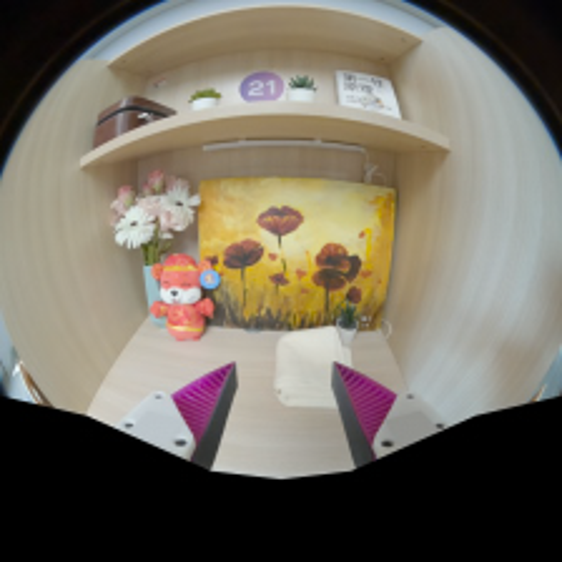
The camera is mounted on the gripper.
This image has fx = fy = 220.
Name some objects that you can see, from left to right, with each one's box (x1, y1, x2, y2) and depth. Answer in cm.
1. pink and white flowers: [110, 171, 201, 266]; 41.7 cm
2. light blue vase: [143, 266, 166, 329]; 50.6 cm
3. red plush toy: [151, 253, 213, 341]; 48.0 cm
4. yellow poppy painting: [198, 178, 396, 331]; 52.1 cm
5. white cloth: [273, 326, 351, 409]; 45.8 cm
6. small potted plant: [336, 286, 361, 346]; 53.1 cm

